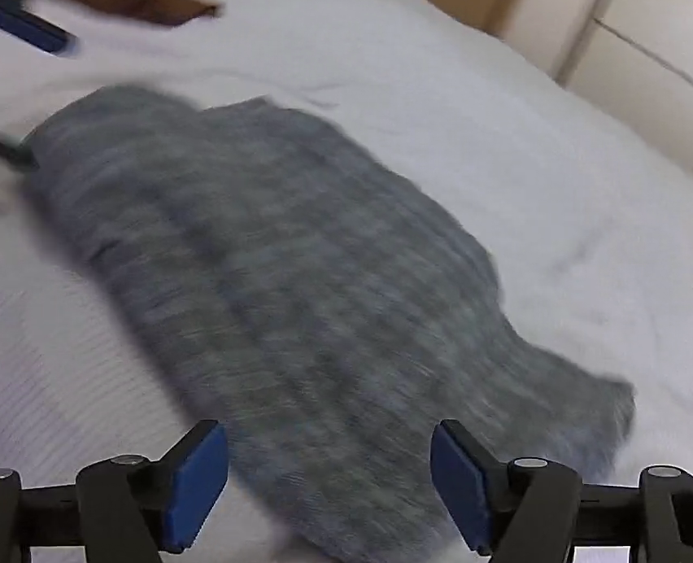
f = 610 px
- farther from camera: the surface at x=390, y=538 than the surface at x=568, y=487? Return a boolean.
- True
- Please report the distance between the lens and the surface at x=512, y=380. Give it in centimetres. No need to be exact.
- 25 cm
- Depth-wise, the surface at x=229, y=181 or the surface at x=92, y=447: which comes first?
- The surface at x=92, y=447
